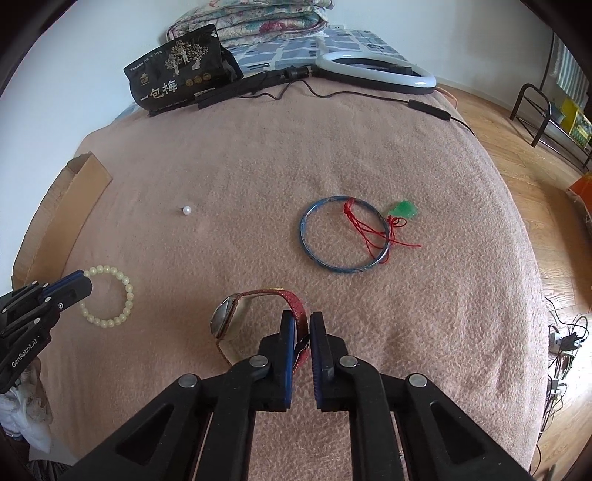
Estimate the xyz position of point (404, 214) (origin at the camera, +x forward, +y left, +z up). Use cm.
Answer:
(17.6, -9.0, 3.6)

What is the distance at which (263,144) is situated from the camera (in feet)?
0.783

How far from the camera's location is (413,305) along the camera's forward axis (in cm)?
14.5

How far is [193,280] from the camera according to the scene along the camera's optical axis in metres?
0.171

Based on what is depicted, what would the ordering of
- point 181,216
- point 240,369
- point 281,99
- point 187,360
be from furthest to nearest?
point 281,99 → point 181,216 → point 187,360 → point 240,369

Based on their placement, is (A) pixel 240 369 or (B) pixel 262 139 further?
(B) pixel 262 139

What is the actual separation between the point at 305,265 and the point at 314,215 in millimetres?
44

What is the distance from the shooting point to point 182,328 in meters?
0.154

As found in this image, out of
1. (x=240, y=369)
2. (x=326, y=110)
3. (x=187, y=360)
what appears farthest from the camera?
(x=326, y=110)

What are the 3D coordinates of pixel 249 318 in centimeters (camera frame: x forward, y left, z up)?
(15.4, 3.4, -4.3)

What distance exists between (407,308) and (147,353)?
0.206 m

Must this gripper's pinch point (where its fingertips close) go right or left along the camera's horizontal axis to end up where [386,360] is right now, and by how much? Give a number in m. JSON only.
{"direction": "right", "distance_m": 0.057}

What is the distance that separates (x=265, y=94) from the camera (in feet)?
1.012

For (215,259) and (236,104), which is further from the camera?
(236,104)

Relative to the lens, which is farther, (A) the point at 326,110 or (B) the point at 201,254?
(A) the point at 326,110

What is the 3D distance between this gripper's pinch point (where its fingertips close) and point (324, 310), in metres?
0.027

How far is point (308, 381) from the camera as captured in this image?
0.131 metres

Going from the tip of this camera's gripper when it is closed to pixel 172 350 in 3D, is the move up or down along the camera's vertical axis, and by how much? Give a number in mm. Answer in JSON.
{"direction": "down", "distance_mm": 36}

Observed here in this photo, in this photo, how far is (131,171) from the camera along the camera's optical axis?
26.4 cm

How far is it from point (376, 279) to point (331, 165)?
0.121 m

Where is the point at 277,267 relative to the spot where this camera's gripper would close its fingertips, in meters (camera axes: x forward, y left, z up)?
(0.039, 0.016, 0.028)

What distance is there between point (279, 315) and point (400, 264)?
9.6cm

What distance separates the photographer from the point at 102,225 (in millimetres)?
221

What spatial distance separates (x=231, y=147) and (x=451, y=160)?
264 mm

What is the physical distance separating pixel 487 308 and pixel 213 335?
0.689 ft

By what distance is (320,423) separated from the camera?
4.59 inches

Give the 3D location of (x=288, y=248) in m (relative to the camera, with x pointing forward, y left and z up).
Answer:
(0.174, 0.007, 0.007)
